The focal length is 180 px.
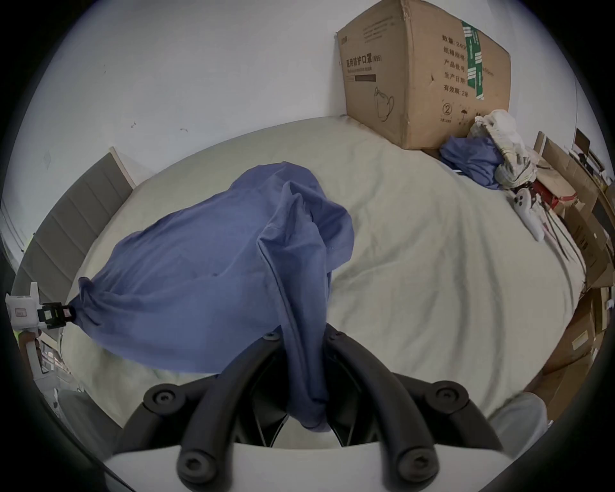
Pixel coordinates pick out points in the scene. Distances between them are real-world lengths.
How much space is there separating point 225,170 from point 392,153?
19.33 inches

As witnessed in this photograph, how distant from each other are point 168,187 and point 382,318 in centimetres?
80.4

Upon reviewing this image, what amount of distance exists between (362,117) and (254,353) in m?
0.897

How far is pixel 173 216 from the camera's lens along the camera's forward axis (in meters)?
0.353

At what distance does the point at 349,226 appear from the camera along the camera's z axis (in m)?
0.233

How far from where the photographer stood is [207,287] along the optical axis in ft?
0.719

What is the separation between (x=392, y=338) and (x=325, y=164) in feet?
1.254

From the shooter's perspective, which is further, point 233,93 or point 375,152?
point 233,93

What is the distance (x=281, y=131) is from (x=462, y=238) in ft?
2.583

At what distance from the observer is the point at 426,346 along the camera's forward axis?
0.143m

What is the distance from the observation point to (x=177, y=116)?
26.70 inches

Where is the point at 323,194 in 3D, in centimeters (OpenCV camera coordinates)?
(2.9, -9.3, 31.8)

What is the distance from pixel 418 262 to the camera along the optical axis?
0.679 feet

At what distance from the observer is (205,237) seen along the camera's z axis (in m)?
0.285

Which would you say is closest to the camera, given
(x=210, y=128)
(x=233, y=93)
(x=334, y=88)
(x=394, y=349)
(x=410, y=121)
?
(x=394, y=349)

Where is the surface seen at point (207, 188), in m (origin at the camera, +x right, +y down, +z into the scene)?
(-0.281, -0.163, 0.443)

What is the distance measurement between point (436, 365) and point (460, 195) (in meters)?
0.326

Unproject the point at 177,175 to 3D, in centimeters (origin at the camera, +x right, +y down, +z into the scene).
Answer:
(-57.8, -31.7, 63.6)

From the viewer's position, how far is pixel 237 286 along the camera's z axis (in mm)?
215

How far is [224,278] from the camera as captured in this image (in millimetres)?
224

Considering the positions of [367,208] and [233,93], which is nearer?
[367,208]

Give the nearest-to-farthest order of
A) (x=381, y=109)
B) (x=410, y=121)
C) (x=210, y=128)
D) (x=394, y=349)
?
(x=394, y=349) < (x=410, y=121) < (x=381, y=109) < (x=210, y=128)

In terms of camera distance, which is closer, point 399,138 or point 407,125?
point 407,125
